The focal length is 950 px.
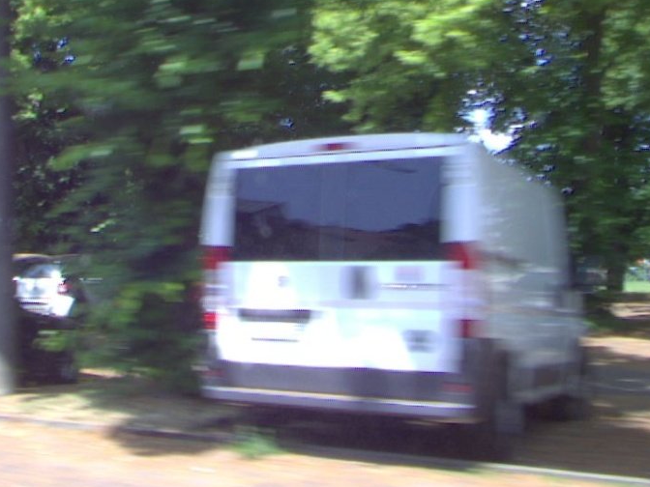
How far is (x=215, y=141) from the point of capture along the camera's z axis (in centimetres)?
824

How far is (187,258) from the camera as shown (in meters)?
8.46

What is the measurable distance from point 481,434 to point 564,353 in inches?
93.8

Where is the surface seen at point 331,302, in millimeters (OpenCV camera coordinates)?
(23, 401, 6671)

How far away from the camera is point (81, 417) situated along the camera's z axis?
7.99m

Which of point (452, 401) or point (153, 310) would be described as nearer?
point (452, 401)

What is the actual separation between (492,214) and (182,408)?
337 centimetres

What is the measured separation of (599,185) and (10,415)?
12.2m

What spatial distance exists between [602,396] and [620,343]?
18.9ft

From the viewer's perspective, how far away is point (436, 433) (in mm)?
7085

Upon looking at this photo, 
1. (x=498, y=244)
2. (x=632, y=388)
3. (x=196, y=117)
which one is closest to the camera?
(x=498, y=244)

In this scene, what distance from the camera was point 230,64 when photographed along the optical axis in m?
7.28

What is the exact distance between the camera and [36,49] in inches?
365

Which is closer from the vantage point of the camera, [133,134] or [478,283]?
[478,283]

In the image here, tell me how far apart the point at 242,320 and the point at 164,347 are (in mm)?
1766

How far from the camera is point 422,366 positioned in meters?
6.41

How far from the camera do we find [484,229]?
21.1 feet

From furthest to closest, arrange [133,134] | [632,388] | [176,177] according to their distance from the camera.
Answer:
[632,388]
[176,177]
[133,134]

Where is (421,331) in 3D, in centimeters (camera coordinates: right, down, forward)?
(61, 56, 641)

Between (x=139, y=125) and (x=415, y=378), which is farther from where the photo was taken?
(x=139, y=125)

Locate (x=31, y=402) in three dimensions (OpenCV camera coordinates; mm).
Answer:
(-3172, 1653, 9911)

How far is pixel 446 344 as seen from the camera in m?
6.35

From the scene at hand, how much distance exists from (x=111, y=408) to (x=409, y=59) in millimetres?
9385
